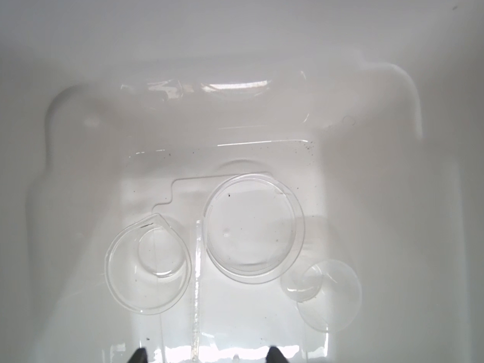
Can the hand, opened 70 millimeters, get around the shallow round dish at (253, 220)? No
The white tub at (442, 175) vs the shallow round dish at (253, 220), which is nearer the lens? white tub
